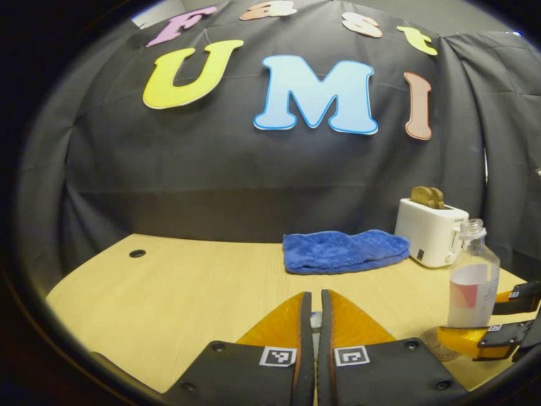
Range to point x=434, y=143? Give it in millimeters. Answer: 525 mm
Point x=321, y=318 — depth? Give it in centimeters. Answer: 9.5 cm
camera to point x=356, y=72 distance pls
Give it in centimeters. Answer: 47.4 cm
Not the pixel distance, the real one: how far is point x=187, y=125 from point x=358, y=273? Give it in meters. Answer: 0.645 m
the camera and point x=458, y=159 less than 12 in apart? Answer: No
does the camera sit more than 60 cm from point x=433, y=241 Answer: No
